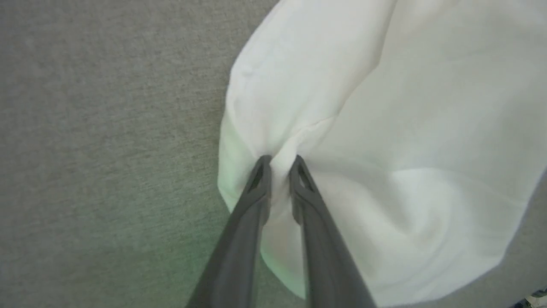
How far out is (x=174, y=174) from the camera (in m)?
0.100

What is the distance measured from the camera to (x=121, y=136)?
97 millimetres

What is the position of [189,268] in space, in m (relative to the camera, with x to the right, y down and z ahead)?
(-0.040, 0.059, 0.101)

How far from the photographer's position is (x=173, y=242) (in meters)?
0.100

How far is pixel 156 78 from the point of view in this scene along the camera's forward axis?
0.327 feet

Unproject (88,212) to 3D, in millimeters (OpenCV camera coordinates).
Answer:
(-84, 31, 94)

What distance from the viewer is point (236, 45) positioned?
10.4 centimetres

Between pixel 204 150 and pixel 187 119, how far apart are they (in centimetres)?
1.7

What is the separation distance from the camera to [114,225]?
96 millimetres

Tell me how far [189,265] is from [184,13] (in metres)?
0.123

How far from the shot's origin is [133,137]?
9.7 cm

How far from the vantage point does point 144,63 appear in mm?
99

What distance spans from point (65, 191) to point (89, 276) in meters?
0.042

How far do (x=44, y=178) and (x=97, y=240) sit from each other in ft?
0.122

